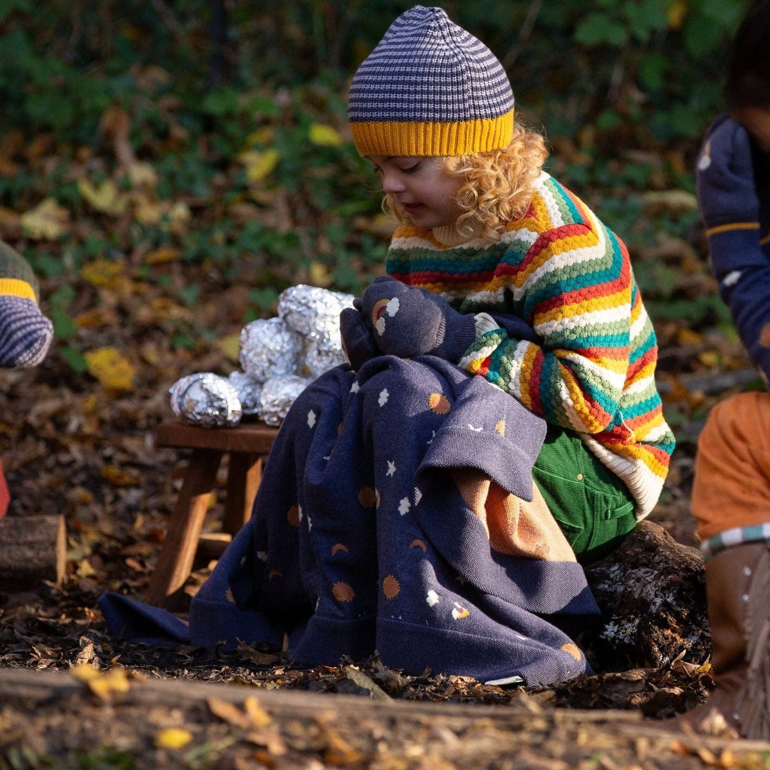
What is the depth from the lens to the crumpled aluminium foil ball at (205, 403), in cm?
662.1
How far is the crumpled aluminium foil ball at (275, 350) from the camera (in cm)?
683.6
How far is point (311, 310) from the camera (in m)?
6.762
